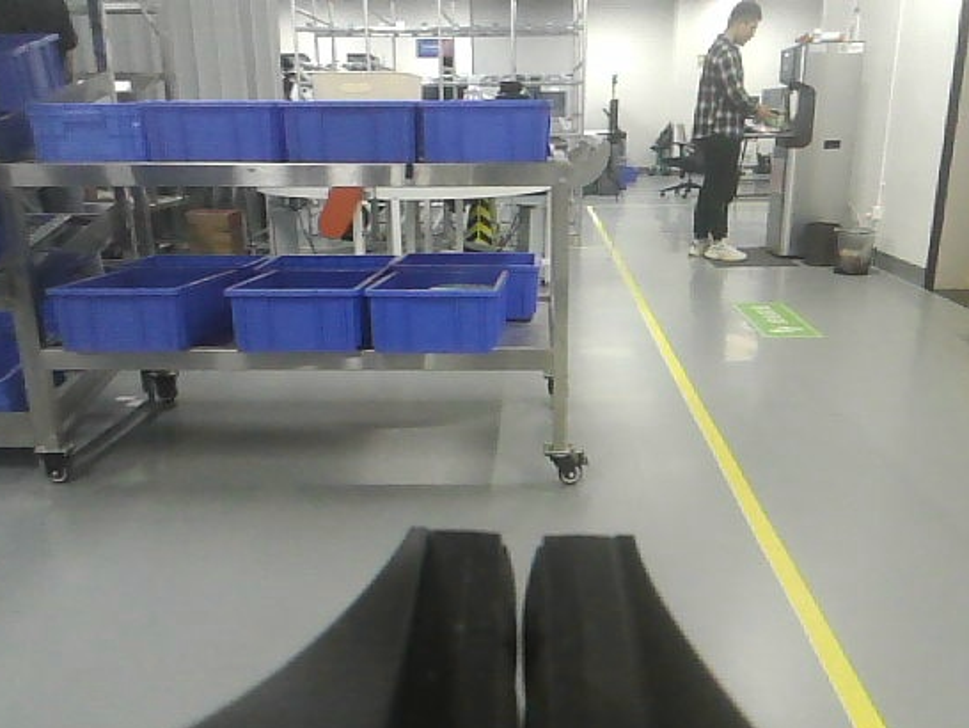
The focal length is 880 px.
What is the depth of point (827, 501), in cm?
228.3
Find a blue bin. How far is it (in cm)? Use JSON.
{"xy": [464, 132], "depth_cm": 223.3}
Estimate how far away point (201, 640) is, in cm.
181.8
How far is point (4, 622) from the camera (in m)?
1.902
